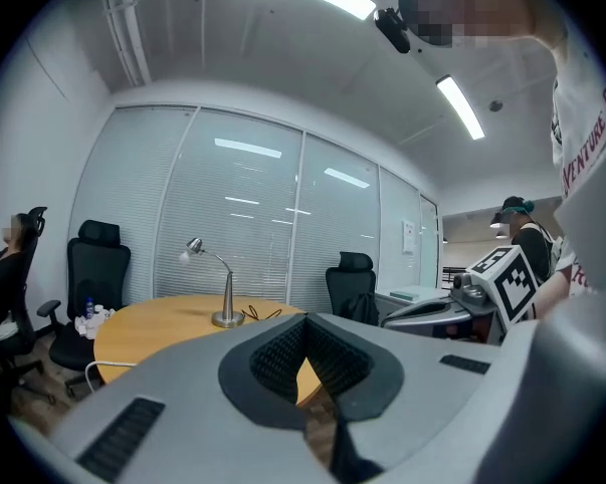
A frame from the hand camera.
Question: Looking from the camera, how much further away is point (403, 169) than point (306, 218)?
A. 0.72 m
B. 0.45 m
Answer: A

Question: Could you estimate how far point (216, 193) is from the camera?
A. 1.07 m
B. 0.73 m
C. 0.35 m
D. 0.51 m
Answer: A

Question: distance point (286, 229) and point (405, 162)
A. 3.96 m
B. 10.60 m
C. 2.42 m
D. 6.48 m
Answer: C

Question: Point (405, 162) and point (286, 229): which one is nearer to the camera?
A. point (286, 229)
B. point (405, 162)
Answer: A

